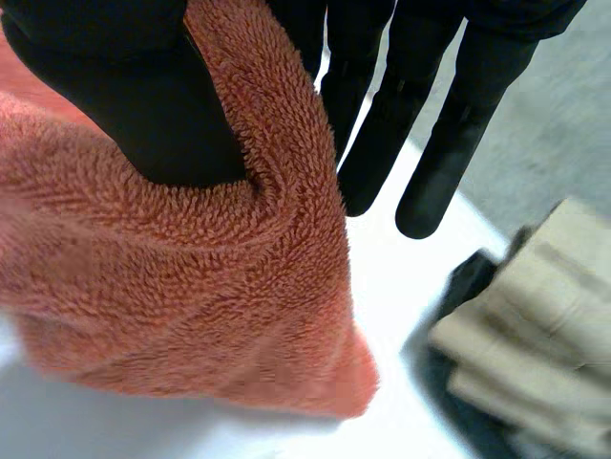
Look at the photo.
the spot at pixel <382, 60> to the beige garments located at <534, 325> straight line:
555 mm
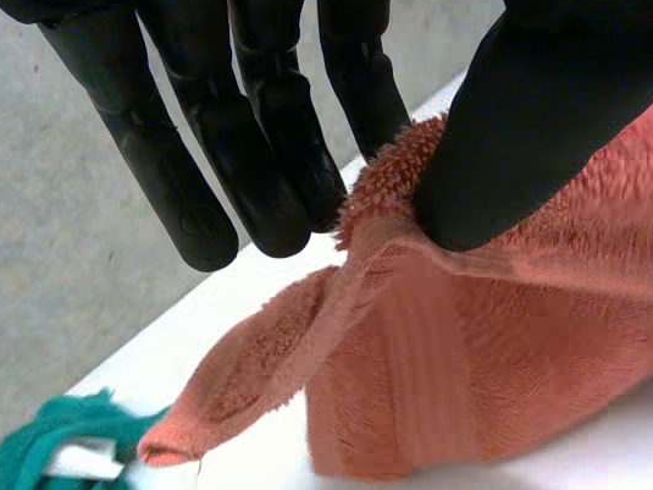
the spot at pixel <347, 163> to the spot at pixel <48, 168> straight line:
407 mm
